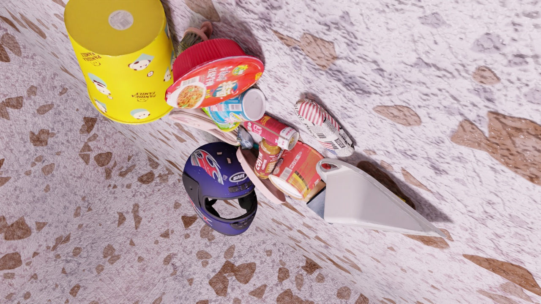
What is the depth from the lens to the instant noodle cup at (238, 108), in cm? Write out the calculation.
Edge pixels: (212, 119), (265, 97)
Physical size across the view ≈ 13.0 cm
Size in the image = sqrt((265 - 212)^2 + (119 - 97)^2) = 57 px
Focal length ≈ 390 px
Depth = focal length * physical size / size in the image = 390 * 13.0 / 57 = 88.9 cm
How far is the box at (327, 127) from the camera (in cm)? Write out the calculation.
Edge pixels: (297, 101), (351, 155)
Physical size across the view ≈ 15.2 cm
Size in the image = sqrt((351 - 297)^2 + (155 - 101)^2) = 76 px
Depth = focal length * physical size / size in the image = 390 * 15.2 / 76 = 78.0 cm
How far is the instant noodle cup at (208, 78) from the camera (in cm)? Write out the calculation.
Edge pixels: (165, 98), (262, 62)
Physical size across the view ≈ 19.6 cm
Size in the image = sqrt((262 - 165)^2 + (98 - 62)^2) = 103 px
Depth = focal length * physical size / size in the image = 390 * 19.6 / 103 = 74.2 cm
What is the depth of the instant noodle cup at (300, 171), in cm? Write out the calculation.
Edge pixels: (313, 148), (288, 195)
Physical size across the view ≈ 13.8 cm
Size in the image = sqrt((313 - 288)^2 + (195 - 148)^2) = 53 px
Depth = focal length * physical size / size in the image = 390 * 13.8 / 53 = 101.5 cm
